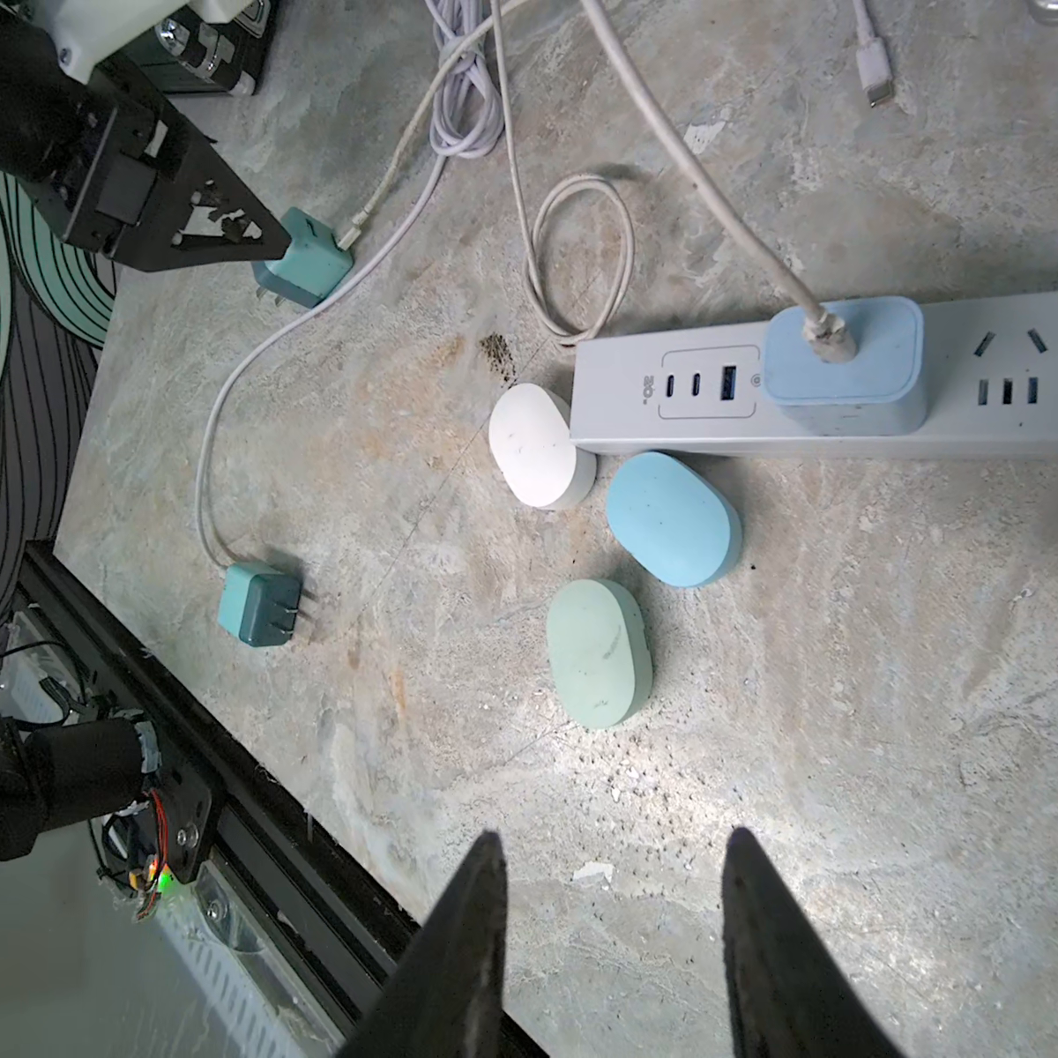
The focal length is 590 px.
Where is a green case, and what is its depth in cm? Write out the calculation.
Location: (600, 653)
Edge pixels: (550, 660), (648, 646)
Span in pixels = √((648 - 550)² + (660 - 646)²) = 99 px
True span ≈ 4.3 cm
Depth = focal length × true span / span in pixels = 590 × 4.3 / 99 = 25.6 cm
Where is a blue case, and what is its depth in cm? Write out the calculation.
Location: (674, 518)
Edge pixels: (618, 470), (726, 572)
Span in pixels = √((726 - 618)² + (572 - 470)²) = 149 px
True span ≈ 6.0 cm
Depth = focal length × true span / span in pixels = 590 × 6.0 / 149 = 23.8 cm
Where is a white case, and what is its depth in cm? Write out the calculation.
Location: (539, 444)
Edge pixels: (508, 388), (570, 507)
Span in pixels = √((570 - 508)² + (507 - 388)²) = 134 px
True span ≈ 6.2 cm
Depth = focal length × true span / span in pixels = 590 × 6.2 / 134 = 27.3 cm
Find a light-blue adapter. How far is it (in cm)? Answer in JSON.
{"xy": [841, 365], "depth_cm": 16.6}
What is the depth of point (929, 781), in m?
0.212
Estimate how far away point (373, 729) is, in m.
0.345
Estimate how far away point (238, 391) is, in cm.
44.1
